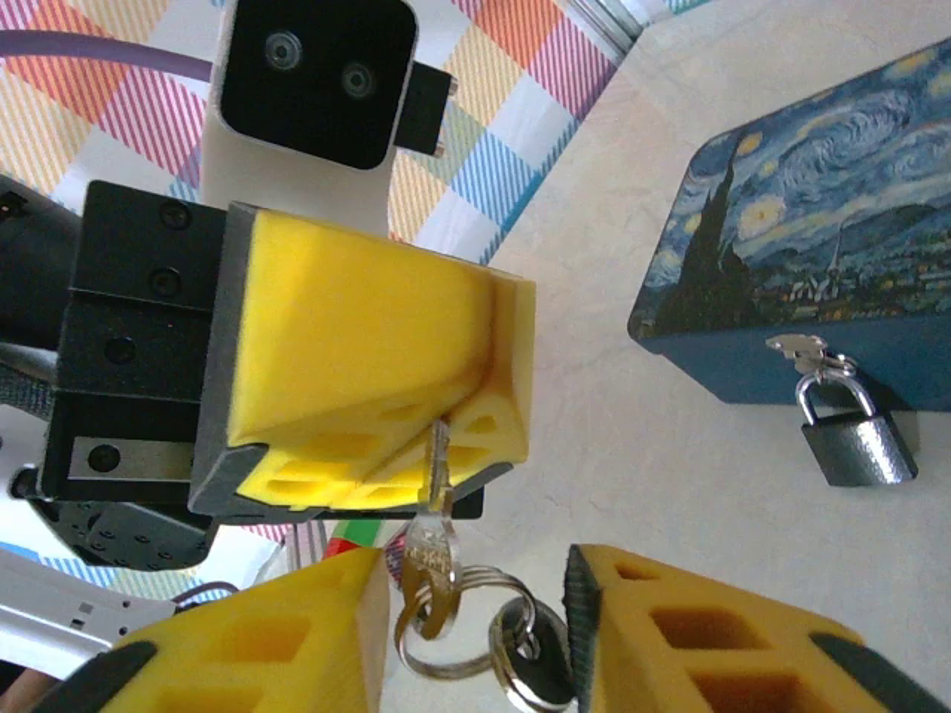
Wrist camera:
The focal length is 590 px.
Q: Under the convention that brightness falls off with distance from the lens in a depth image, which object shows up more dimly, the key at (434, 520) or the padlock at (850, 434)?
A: the padlock
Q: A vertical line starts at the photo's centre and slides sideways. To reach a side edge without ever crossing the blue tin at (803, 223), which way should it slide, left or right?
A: left
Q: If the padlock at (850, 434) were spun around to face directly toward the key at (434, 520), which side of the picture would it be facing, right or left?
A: left
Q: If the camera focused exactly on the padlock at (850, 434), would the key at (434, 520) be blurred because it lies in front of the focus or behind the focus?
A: in front of the focus
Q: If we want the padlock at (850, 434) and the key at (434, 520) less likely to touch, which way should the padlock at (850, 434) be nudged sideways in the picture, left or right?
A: right
